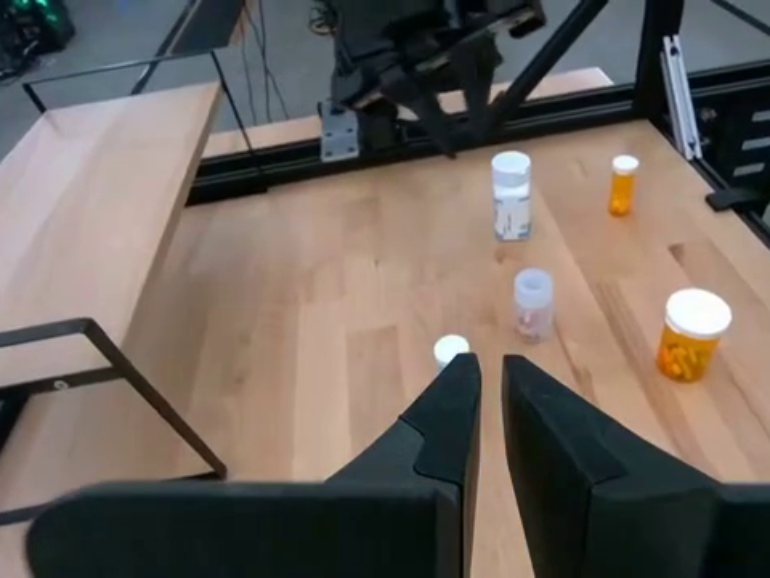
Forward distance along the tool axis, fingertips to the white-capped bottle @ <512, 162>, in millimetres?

427 millimetres

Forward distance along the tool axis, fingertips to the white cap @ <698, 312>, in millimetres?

254 millimetres

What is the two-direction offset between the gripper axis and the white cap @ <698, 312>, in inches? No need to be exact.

right 7 inches and down 3 inches

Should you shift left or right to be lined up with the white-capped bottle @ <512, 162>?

right

